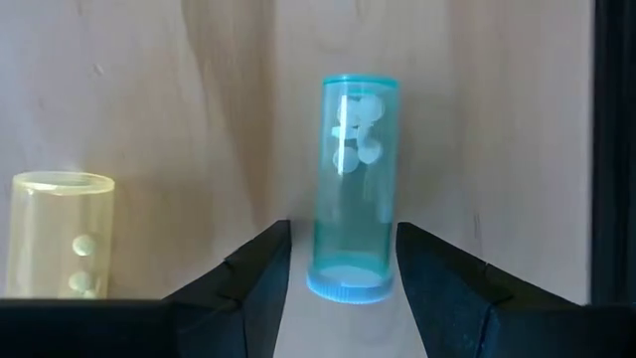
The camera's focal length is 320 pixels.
my fingertips and the yellow bottle at pixel (63, 199), less than 5.5 inches apart?
1: Yes 2: No
=> 1
Please say distance from gripper finger tip until the pale blue-green bottle at pixel (350, 276).
=> 0.6 inches.
